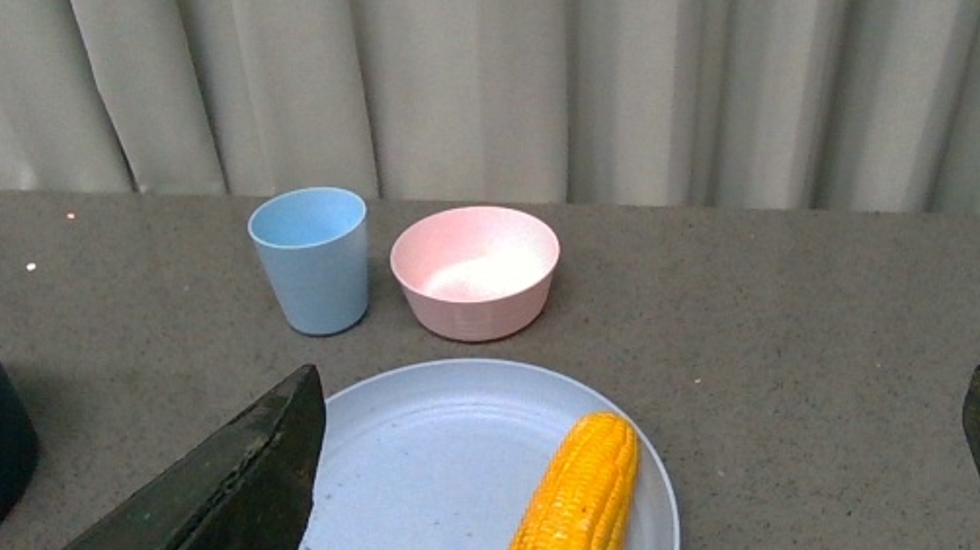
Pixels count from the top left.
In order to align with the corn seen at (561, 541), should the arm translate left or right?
left
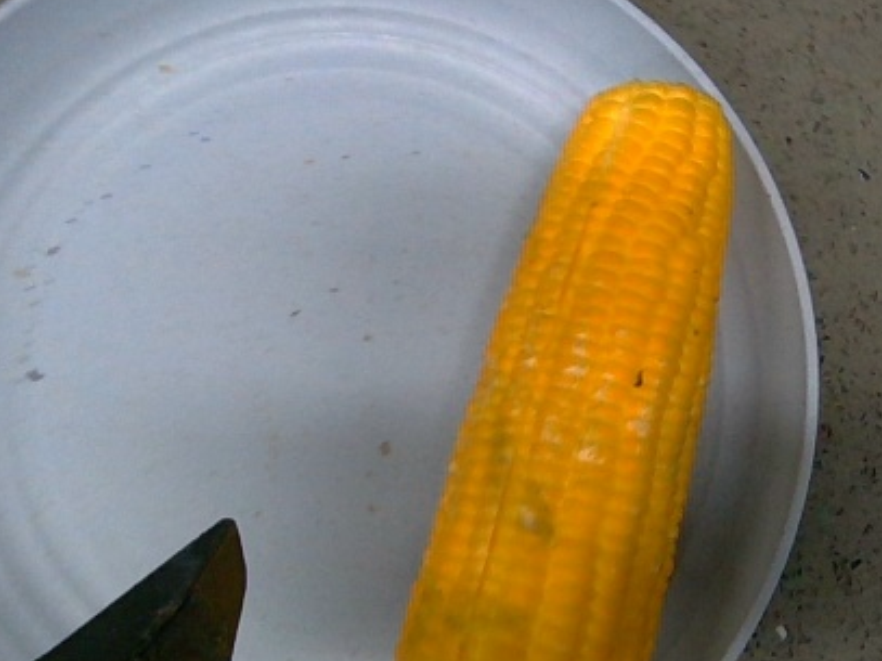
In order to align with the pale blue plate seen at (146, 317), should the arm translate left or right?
left
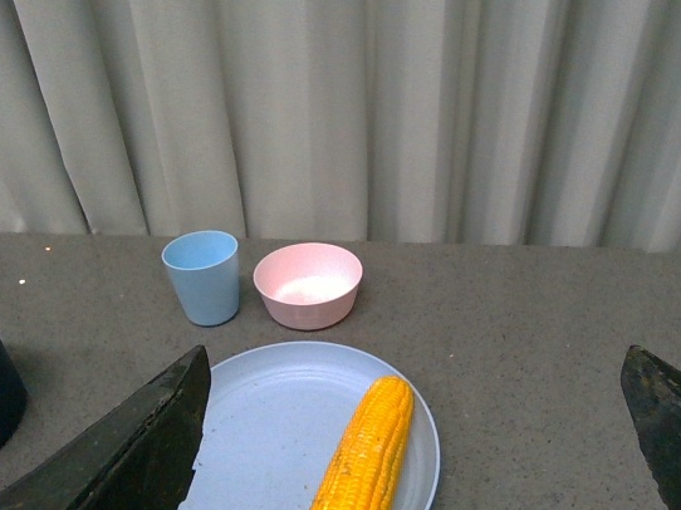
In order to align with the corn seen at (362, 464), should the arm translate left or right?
left
